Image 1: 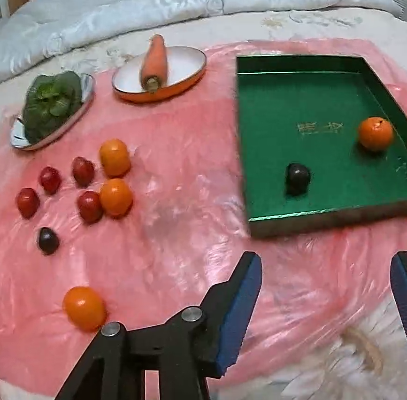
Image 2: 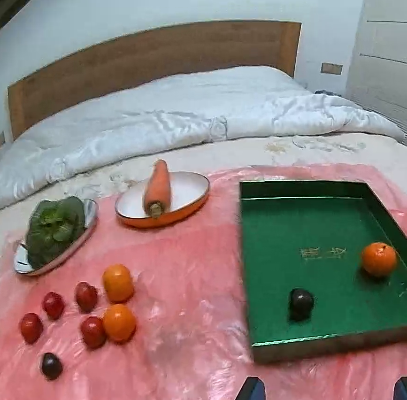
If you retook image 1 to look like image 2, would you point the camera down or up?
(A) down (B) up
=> B
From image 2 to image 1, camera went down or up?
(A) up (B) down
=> B
